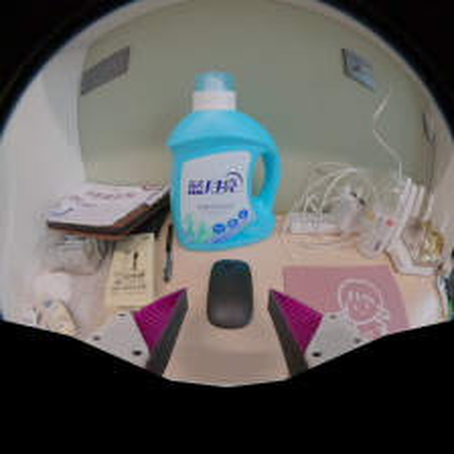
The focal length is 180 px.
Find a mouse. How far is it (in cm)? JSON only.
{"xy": [230, 305], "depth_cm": 19.4}
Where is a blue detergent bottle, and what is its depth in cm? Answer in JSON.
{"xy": [215, 148], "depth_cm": 20.6}
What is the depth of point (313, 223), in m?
0.333
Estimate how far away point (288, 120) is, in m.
0.279
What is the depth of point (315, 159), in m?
0.316
